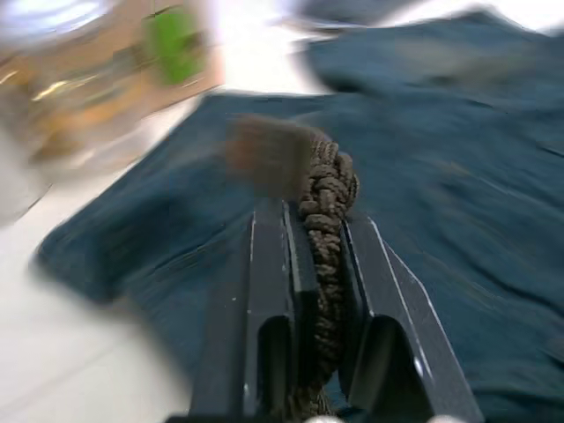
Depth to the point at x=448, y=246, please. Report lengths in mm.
The point at x=448, y=246 sits about 224 millimeters away.
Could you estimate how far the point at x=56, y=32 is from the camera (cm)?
26.2 centimeters or so.
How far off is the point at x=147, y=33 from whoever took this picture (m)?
The depth is 0.363 meters.
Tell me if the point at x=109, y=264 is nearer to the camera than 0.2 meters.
No
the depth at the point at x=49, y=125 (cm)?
It's roughly 33.2 centimeters from the lens.
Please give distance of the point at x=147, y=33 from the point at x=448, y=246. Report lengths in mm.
Close to 352 millimeters.
